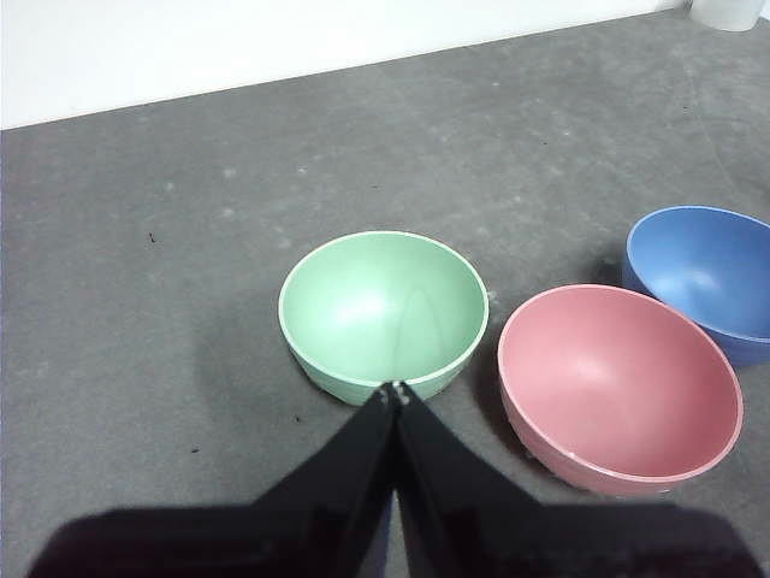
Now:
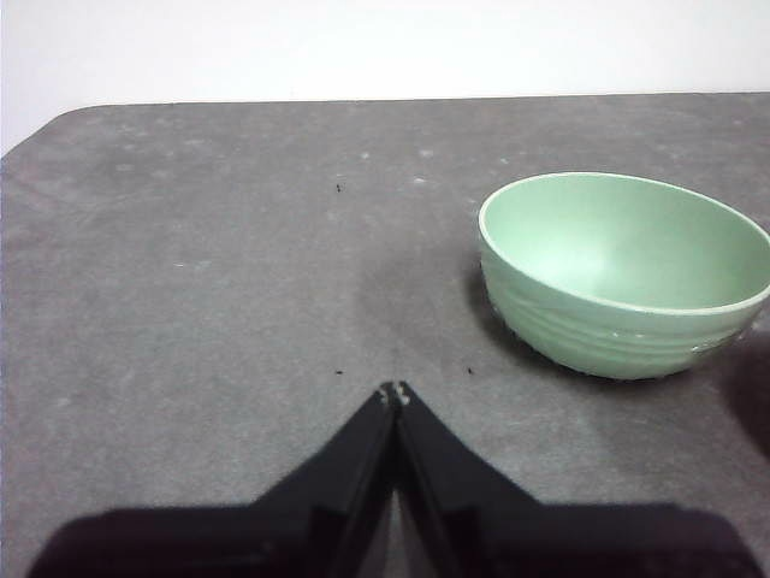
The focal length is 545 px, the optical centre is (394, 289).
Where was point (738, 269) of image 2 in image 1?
[466, 307]
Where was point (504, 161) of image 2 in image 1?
[303, 172]
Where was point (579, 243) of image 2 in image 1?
[364, 285]
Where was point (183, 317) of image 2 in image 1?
[44, 431]
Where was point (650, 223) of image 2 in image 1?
[411, 265]
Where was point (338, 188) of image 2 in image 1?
[152, 237]
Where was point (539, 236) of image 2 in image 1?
[332, 290]
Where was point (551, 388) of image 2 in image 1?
hidden
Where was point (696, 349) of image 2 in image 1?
[437, 389]
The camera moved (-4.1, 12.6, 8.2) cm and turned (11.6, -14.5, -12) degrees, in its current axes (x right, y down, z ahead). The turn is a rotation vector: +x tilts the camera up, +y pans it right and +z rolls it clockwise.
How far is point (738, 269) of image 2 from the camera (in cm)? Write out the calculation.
Same point in image 1: (466, 307)
Lens distortion: small
With the camera's turn undone = (466, 307) rotated by (-11.6, 14.5, 12) degrees = (600, 457)
Parallax in y = 457 − 269 = 188 px
Pixels from centre = 457 − 289 = 168 px
Depth = (focal length × move down − pixels from centre × move ahead) ÷ parallax = (545 × 12.6 − 168 × 8.2) ÷ 188 = (6867 − 1377.6) ÷ 188 = 5489.4 ÷ 188 = 29.2 cm
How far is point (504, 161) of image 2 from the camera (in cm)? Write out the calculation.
Same point in image 1: (303, 172)
Lens distortion: small
With the camera's turn undone = (303, 172) rotated by (-11.6, 14.5, 12) degrees = (456, 283)
Parallax in y = 283 − 161 = 122 px
Pixels from centre = 283 − 289 = -6 px
Depth = (focal length × move down − pixels from centre × move ahead) ÷ parallax = (545 × 12.6 − (-6) × 8.2) ÷ 122 = (6867 − (-49.2)) ÷ 122 = 6916.2 ÷ 122 = 56.7 cm
